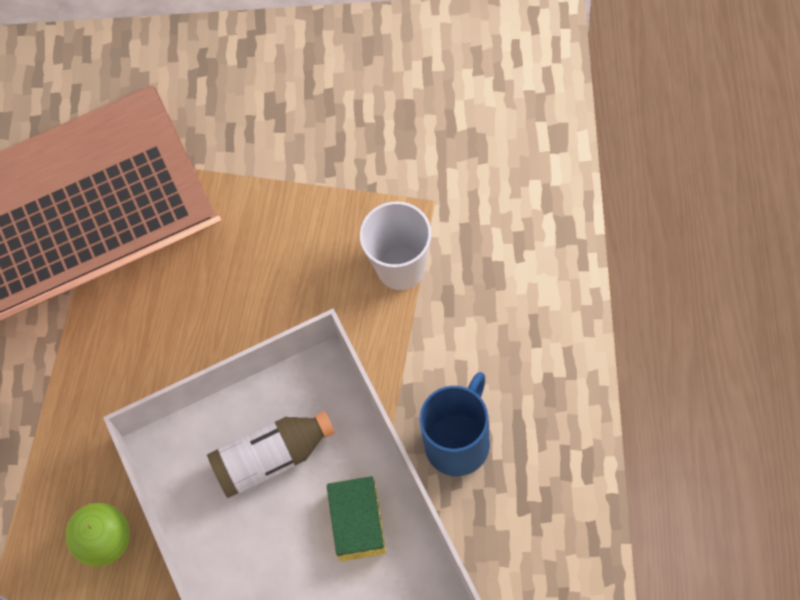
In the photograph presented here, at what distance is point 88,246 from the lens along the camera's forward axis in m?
2.008

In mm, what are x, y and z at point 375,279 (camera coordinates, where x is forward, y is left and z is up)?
(1976, 31, 26)

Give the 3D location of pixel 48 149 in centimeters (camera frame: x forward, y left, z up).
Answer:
(206.4, 46.1, 19.7)

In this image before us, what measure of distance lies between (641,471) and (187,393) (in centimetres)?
108.6

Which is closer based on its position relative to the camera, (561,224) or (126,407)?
(126,407)

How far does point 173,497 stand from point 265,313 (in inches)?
10.11

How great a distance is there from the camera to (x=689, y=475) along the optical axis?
2717 millimetres

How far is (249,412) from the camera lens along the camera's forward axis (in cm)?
191.9

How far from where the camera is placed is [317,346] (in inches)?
76.57

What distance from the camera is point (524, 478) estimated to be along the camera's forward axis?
1868 millimetres

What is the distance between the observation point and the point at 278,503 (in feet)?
6.147

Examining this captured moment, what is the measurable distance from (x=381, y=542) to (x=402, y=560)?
45mm

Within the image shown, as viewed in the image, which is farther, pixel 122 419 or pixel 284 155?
pixel 284 155

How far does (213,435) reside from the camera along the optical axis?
75.24 inches

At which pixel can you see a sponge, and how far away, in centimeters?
(356, 519), 182.2 centimeters

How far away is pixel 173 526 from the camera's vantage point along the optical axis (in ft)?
6.141

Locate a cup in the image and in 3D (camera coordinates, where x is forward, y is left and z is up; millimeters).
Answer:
[397,243], at (1978, 3, 71)

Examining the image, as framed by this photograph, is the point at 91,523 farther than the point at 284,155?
No

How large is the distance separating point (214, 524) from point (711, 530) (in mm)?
1110
